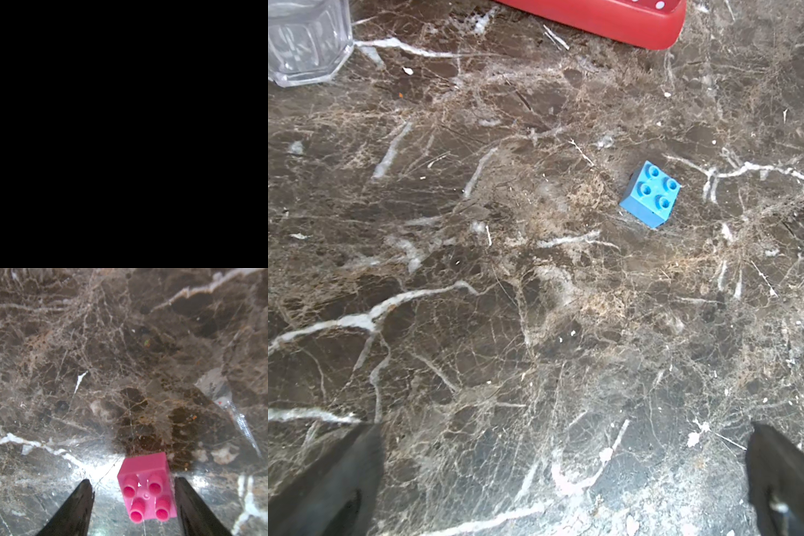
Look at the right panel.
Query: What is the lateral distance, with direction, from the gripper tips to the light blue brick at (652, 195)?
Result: Right: 6 centimeters
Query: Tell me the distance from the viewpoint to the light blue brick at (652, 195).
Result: 26 centimeters
